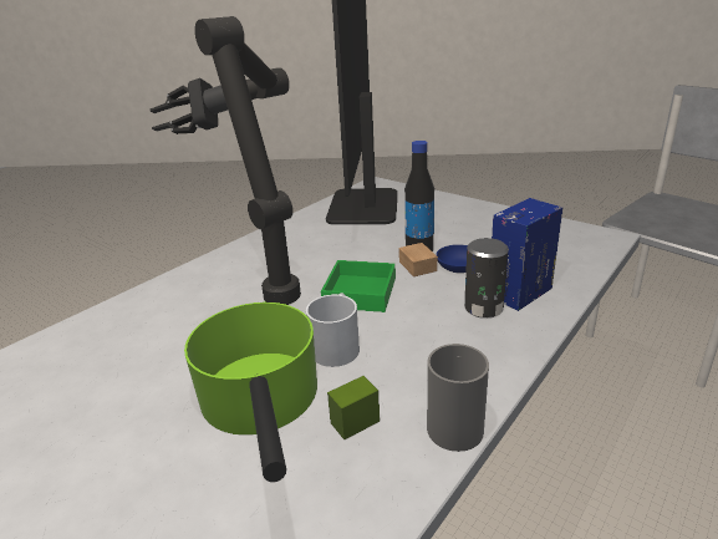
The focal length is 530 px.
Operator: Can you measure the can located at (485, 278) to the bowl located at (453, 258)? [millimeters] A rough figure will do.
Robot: The Euclidean distance from the can located at (485, 278) to the bowl located at (453, 258) measures 222 millimetres.
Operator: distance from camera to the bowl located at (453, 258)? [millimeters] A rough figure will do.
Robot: From the lens, the bowl located at (453, 258) is about 1062 millimetres away.
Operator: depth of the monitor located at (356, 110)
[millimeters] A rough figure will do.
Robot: The distance between the camera and the monitor located at (356, 110) comes out to 1134 millimetres.
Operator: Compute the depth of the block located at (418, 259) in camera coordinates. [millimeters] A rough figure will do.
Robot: Along the camera's viewing axis, the block located at (418, 259) is 1007 millimetres out.
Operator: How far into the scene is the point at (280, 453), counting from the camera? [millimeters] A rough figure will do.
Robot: The range from the camera to the point at (280, 453) is 508 millimetres.
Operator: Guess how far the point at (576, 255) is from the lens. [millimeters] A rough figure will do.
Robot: The point at (576, 255) is at a depth of 1058 millimetres.
